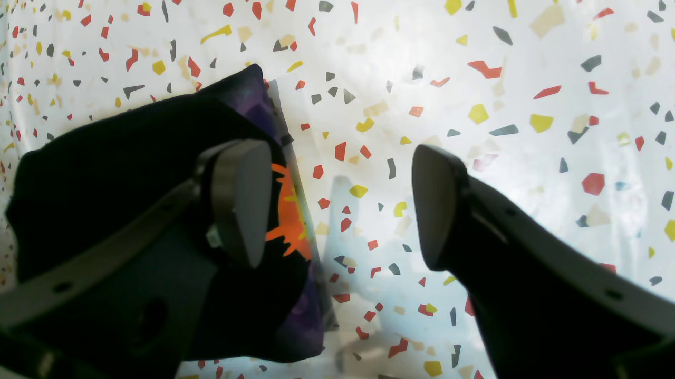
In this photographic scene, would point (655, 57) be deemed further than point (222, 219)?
Yes

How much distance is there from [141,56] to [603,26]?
334 millimetres

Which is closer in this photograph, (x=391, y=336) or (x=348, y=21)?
(x=348, y=21)

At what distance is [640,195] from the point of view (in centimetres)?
17.5

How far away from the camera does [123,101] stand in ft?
0.853

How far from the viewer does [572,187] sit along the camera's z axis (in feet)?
0.605

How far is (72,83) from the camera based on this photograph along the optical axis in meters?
0.272

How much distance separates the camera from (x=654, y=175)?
171 millimetres

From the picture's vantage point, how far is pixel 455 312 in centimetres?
22.0

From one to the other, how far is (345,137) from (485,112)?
0.314ft

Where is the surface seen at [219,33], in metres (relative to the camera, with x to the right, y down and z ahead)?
(-0.093, -0.122, 0.225)

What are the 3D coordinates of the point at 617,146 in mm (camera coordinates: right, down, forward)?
(170, -27, 174)

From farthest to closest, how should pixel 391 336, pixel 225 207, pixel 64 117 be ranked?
pixel 64 117
pixel 391 336
pixel 225 207

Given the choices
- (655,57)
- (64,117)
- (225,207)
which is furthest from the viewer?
(64,117)

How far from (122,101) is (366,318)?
28.9 centimetres

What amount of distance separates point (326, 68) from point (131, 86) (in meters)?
0.182

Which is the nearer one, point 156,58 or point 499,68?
point 499,68

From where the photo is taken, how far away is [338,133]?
0.711 ft

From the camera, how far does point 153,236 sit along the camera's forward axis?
6.5 centimetres

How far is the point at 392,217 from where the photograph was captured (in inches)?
8.61

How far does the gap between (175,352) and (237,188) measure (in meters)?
0.045

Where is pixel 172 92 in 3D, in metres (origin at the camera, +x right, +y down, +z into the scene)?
(-0.142, -0.083, 0.245)

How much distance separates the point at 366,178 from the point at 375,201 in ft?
0.063
